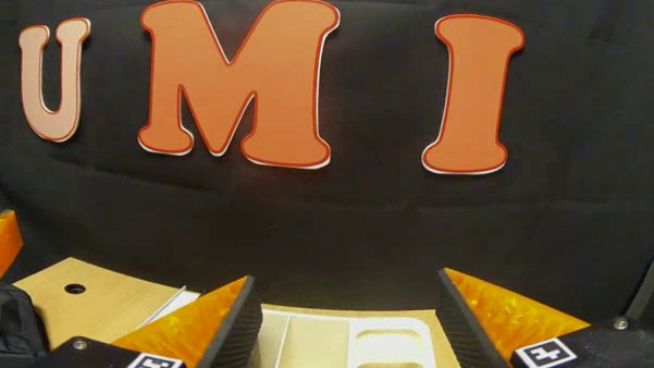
what's the real distance the spot at (164,138) to the spot at (541,95)
a: 68.0cm
b: 43.2cm
a
Camera-to-spot at (405,330) range?
a: 40.5cm
b: 18.8cm
a
From this vantage point, how far off is the spot at (541,95)?
a: 50.4cm
b: 13.6cm
c: 26.2cm
a
Not the pixel distance, the real one: how far is the spot at (251,212) from the spot at (226,230)?
a: 15.7cm
b: 3.5cm
c: 7.4cm
c
Check which of the spot at (251,212) and the spot at (396,94) is farther from the camera.
a: the spot at (251,212)
b: the spot at (396,94)
a
